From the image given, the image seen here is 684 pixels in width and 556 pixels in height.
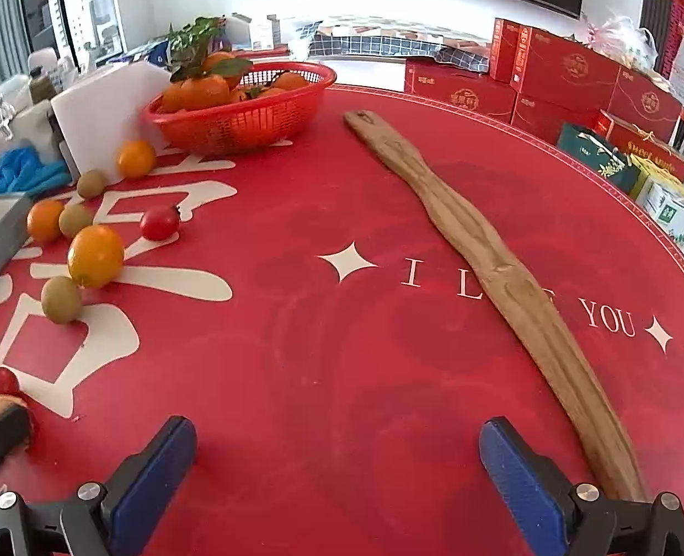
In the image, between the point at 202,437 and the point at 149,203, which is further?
the point at 149,203

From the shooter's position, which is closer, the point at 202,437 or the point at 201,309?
the point at 202,437

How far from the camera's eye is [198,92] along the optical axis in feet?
0.713

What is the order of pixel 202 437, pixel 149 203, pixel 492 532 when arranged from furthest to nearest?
pixel 149 203 → pixel 202 437 → pixel 492 532

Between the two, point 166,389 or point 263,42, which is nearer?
point 166,389

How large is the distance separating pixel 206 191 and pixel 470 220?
16.9 centimetres

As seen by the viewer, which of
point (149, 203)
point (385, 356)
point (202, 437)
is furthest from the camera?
point (149, 203)

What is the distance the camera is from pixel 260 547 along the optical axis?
0.079m

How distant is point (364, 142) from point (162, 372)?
0.724ft

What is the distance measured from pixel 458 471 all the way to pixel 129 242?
211mm

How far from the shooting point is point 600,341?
130mm

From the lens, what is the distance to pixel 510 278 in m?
0.146

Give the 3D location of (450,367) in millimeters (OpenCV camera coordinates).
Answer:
(43, 34, 124)

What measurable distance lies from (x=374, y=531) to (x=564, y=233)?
20.2 cm

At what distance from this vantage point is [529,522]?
6.0cm

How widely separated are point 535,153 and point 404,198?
177 millimetres

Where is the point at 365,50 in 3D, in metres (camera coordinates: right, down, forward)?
(0.102, -0.970, 1.207)

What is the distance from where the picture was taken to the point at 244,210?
0.196 metres

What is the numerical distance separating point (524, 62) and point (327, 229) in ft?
4.156

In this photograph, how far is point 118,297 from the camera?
0.497 feet

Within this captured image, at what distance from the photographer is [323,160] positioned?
0.237 meters

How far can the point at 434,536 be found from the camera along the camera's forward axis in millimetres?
81

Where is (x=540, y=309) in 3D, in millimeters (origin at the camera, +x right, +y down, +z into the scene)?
(89, 12, 134)
